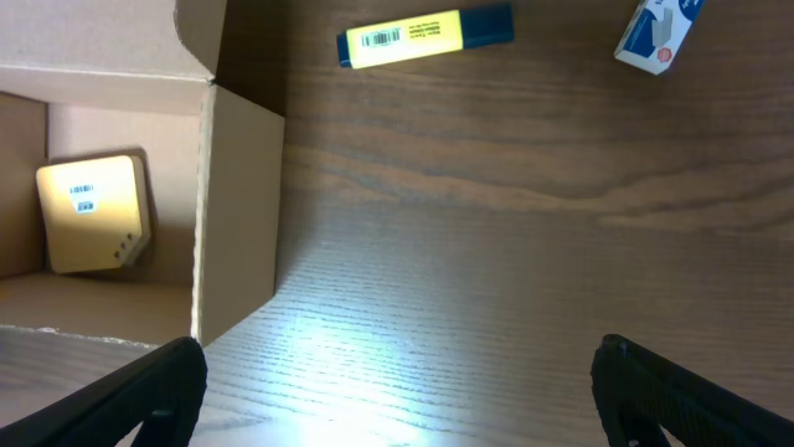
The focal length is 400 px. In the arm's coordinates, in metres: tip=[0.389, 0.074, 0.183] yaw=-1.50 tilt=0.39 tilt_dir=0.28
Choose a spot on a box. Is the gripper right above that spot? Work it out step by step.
Box: at (108, 61)
Where the gripper would land: (417, 258)
Error right in the picture: about -0.149 m
Error up in the picture: about 0.108 m
Picture right, in the arm's axes = (cos(yaw), sin(yaw)) = (cos(-1.50), sin(-1.50)) = (0.071, -0.997)
Picture up, in the arm's axes = (-sin(yaw), cos(yaw)) = (0.997, 0.071)
Move = error right * picture right + error up * picture up = -0.149 * (0.071, -0.997) + 0.108 * (0.997, 0.071) = (0.097, 0.156) m
New position = tip + move = (0.389, 0.074) + (0.097, 0.156) = (0.486, 0.230) m
Length of the move = sqrt(0.097^2 + 0.156^2) = 0.184 m
Lined up (within 0.02 m)? 0.184 >= 0.02, so no
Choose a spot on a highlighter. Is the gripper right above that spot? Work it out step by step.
Highlighter: at (387, 42)
Where the gripper would land: (417, 258)
Error right in the picture: about -0.021 m
Error up in the picture: about 0.145 m
Picture right, in the arm's axes = (cos(yaw), sin(yaw)) = (cos(-1.50), sin(-1.50)) = (0.071, -0.997)
Picture up, in the arm's axes = (-sin(yaw), cos(yaw)) = (0.997, 0.071)
Move = error right * picture right + error up * picture up = -0.021 * (0.071, -0.997) + 0.145 * (0.997, 0.071) = (0.143, 0.031) m
New position = tip + move = (0.389, 0.074) + (0.143, 0.031) = (0.532, 0.105) m
Length of the move = sqrt(0.143^2 + 0.031^2) = 0.146 m
Lined up (within 0.02 m)? 0.146 >= 0.02, so no
